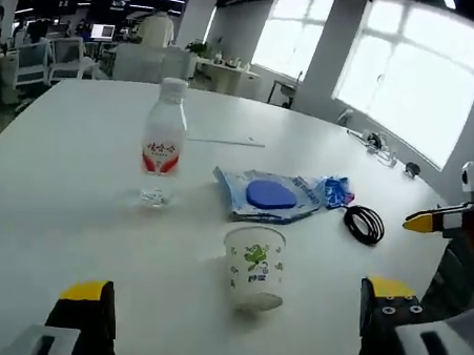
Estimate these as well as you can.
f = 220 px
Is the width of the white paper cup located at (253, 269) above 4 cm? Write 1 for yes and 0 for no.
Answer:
1
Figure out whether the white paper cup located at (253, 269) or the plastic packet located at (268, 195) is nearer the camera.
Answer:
The white paper cup
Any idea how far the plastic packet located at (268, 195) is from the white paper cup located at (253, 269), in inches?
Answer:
8.3 in
